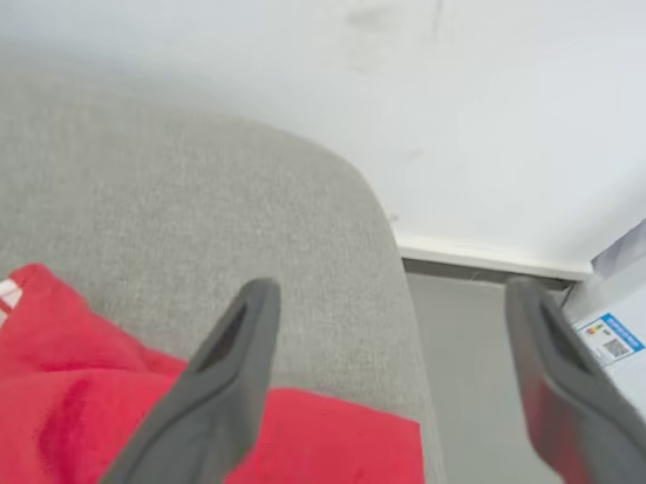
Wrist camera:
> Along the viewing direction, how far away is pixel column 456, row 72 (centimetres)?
Approximately 51.1 cm.
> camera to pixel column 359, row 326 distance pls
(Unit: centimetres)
Approximately 32.6 cm.
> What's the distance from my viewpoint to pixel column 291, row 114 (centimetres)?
Approximately 54.0 cm.
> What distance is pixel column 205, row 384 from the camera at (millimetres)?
Approximately 83 mm.
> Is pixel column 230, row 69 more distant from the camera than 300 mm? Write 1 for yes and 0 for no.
1
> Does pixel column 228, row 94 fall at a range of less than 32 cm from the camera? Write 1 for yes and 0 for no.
0
